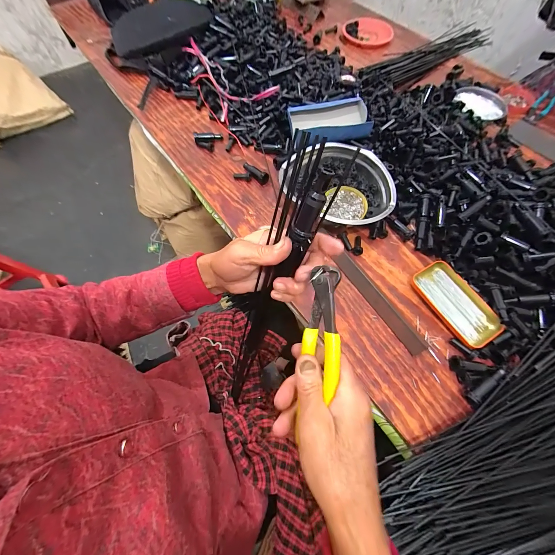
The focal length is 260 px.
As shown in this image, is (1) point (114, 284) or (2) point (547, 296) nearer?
(1) point (114, 284)

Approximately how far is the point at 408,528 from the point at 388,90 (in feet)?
2.72

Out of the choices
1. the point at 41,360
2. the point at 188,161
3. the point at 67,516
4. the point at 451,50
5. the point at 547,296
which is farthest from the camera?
the point at 451,50

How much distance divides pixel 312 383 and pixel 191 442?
164 millimetres

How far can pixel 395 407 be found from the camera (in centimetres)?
37.5

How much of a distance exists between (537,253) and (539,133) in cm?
48.1

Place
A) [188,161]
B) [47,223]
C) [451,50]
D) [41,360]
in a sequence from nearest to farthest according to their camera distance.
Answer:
[41,360] < [188,161] < [451,50] < [47,223]

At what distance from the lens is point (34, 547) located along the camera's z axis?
127 millimetres

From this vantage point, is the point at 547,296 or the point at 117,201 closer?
the point at 547,296

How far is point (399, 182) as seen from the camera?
52.4 cm

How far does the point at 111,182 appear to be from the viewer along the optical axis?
1640 mm

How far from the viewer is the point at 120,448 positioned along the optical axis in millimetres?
196

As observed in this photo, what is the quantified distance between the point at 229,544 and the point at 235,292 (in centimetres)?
37.4

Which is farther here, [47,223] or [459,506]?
[47,223]

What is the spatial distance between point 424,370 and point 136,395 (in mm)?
396

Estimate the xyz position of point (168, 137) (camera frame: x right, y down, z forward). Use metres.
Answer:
(-0.267, -0.341, 0.624)

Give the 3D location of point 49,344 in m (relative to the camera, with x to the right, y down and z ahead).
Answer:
(-0.192, 0.056, 0.215)

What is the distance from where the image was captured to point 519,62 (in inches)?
54.60

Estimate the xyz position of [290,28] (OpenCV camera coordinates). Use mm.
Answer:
(43, -854, 876)

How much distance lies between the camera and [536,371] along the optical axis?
36.9 cm

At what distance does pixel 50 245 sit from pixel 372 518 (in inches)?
79.22

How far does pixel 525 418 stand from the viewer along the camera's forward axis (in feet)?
1.12

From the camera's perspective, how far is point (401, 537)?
0.32 metres
